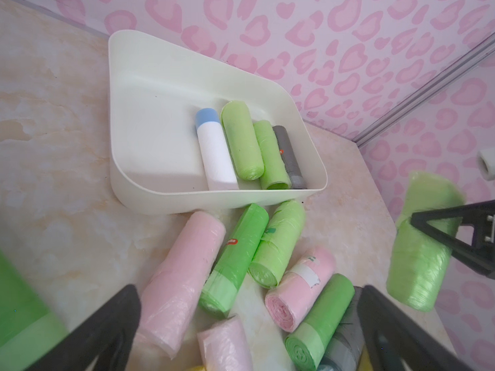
With x set to the green roll at 305,343's center column, would img[:, :x] contain the pink roll at 173,289's center?
yes

To shift the view from the pink roll at 173,289 toward the green roll at 305,343, should the camera pan right or left?
right

